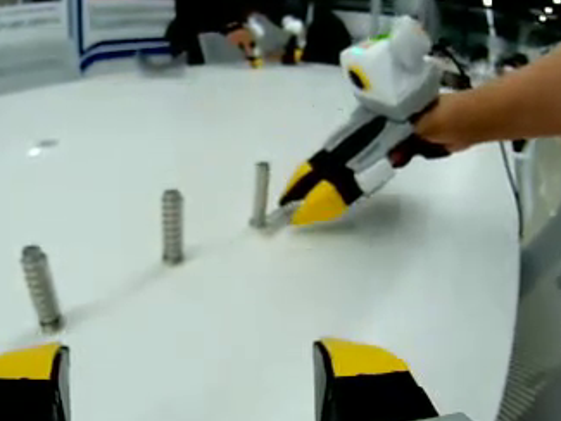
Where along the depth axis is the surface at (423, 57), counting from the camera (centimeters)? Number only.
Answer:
27.3
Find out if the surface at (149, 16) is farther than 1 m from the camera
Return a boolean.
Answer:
true
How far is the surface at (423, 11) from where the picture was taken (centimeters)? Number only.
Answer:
285.2
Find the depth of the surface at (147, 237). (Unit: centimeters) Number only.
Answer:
29.1
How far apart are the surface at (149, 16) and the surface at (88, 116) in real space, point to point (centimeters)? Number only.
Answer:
210.5
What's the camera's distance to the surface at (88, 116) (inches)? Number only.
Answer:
23.7
